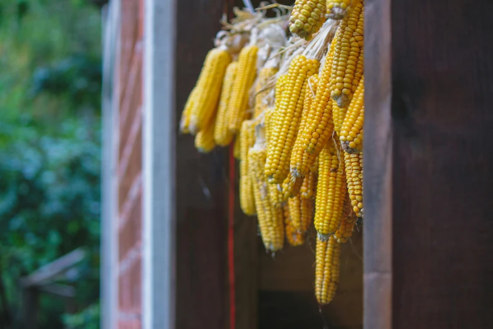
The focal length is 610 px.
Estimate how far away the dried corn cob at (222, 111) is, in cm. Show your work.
Endpoints: (228, 64), (223, 146)
Physical span ≈ 20.2 cm
Span in pixels = √((228 − 223)² + (146 − 64)²) = 82 px
Depth = focal length × physical span ÷ span in pixels = 610 × 20.2 ÷ 82 = 150.3 cm
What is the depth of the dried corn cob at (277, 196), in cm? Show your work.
Endpoints: (271, 183), (280, 206)
Physical span ≈ 4.7 cm
Span in pixels = √((280 − 271)² + (206 − 183)²) = 25 px
Depth = focal length × physical span ÷ span in pixels = 610 × 4.7 ÷ 25 = 114.7 cm
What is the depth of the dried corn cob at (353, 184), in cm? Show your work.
Endpoints: (358, 153), (358, 217)
Physical span ≈ 9.2 cm
Span in pixels = 217 − 153 = 64 px
Depth = focal length × physical span ÷ span in pixels = 610 × 9.2 ÷ 64 = 87.7 cm
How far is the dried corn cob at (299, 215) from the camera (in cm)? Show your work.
Endpoints: (298, 193), (306, 232)
Physical span ≈ 7.4 cm
Span in pixels = √((306 − 298)² + (232 − 193)²) = 40 px
Depth = focal length × physical span ÷ span in pixels = 610 × 7.4 ÷ 40 = 112.8 cm
